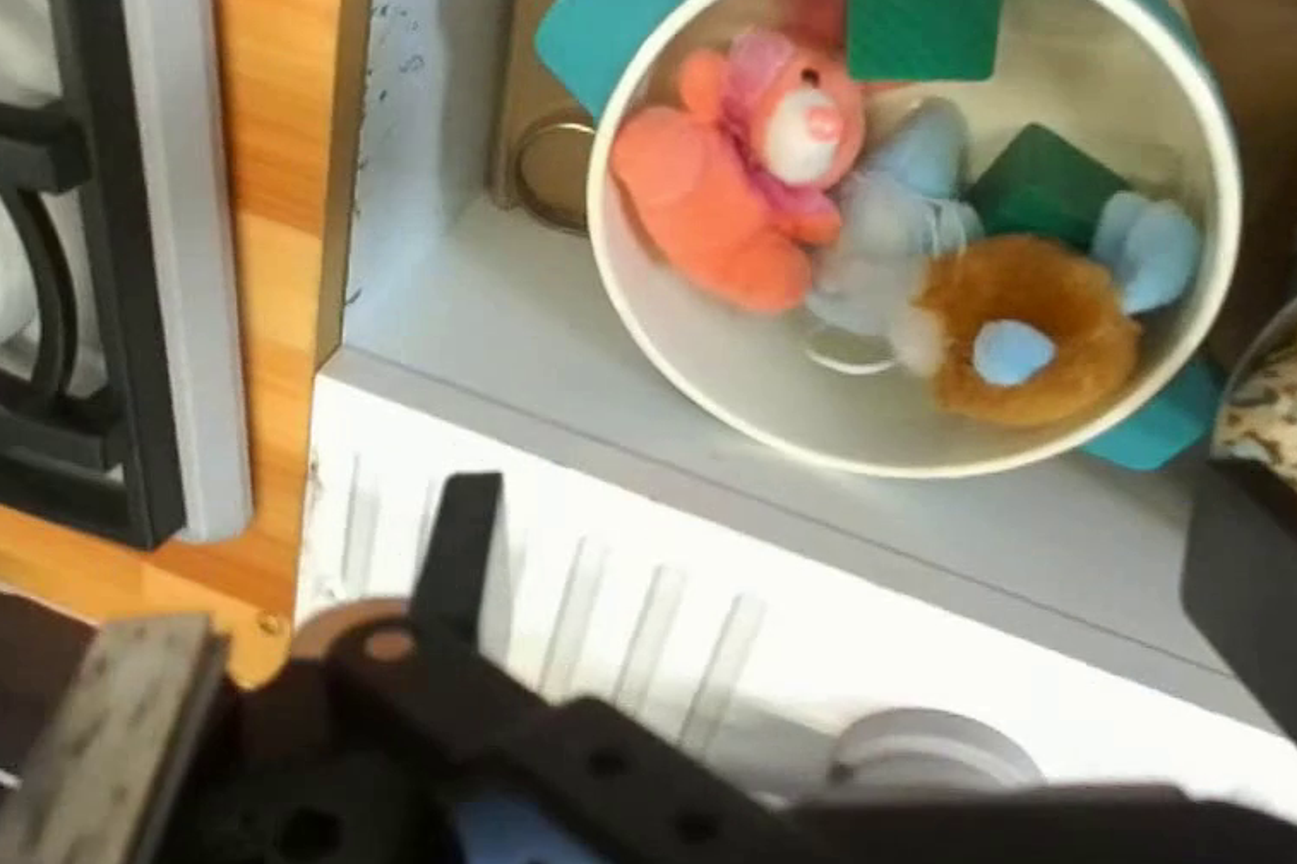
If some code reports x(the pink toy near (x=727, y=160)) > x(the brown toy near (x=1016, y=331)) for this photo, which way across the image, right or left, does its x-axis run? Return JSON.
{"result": "left"}
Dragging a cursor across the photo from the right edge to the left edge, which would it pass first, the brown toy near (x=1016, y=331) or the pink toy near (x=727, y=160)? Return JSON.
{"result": "the brown toy"}
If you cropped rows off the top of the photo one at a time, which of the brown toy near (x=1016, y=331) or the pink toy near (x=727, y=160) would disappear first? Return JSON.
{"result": "the pink toy"}
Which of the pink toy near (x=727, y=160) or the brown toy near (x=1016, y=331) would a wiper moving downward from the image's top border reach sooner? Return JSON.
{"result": "the pink toy"}
